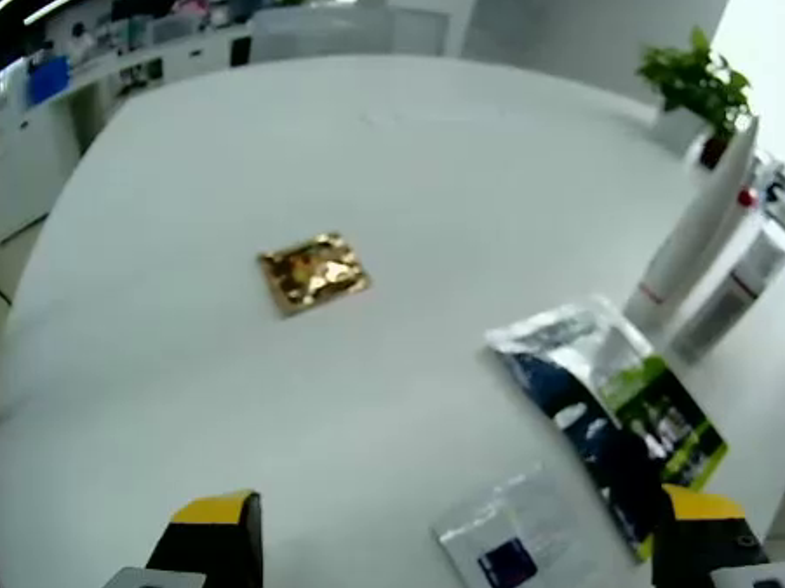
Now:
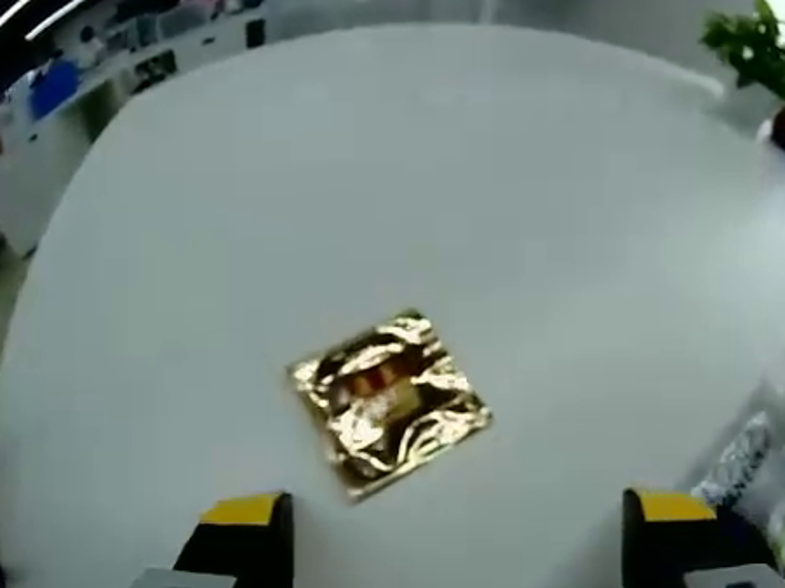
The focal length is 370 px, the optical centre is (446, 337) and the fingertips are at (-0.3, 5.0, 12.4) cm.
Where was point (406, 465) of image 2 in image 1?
[319, 300]
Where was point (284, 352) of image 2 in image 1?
[254, 249]
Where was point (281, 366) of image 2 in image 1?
[252, 255]
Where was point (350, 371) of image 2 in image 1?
[294, 258]
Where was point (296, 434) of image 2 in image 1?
[256, 287]
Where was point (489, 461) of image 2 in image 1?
[369, 301]
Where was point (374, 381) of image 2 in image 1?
[305, 262]
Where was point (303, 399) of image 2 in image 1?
[264, 270]
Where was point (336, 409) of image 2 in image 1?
[282, 274]
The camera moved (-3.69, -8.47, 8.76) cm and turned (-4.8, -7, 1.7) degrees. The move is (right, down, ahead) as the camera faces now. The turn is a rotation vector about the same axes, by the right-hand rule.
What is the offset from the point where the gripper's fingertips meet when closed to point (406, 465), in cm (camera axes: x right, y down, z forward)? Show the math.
Same point in image 1: (319, 300)
Lens distortion: small
Without the rotation = (319, 300) rotated by (4.8, 7, -1.7) degrees = (365, 273)
Parallax in y = 273 - 465 = -192 px
Pixels from centre = 273 - 337 = -64 px
Depth = (focal length × move down - pixels from centre × move ahead) / parallax = (370 × (-8.47) - (-64) × 8.76) / (-192) = (-3133.9 - (-560.64)) / (-192) = -2573.26 / (-192) = 13.4 cm
Right of the camera ≈ -1.5 cm
Down from the camera ≈ 4.8 cm
From the fingertips = (right, down, depth) - fingertips = (-1.5, 4.8, 13.4) - (-0.3, 5.0, 12.4) = (-1.2, -0.2, 1.0) cm
Would closing now pinch that exact spot? maybe
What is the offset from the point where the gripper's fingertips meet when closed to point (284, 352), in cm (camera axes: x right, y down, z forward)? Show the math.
Same point in image 1: (254, 249)
Lens distortion: too large to triangulate
Depth by eye ≈ 15.1 cm
Right of the camera ≈ -7.1 cm
Down from the camera ≈ 0.6 cm
From the fingertips = (right, down, depth) - fingertips = (-7.1, 0.6, 15.1) - (-0.3, 5.0, 12.4) = (-6.8, -4.4, 2.7) cm
Would closing now pinch that exact spot? no
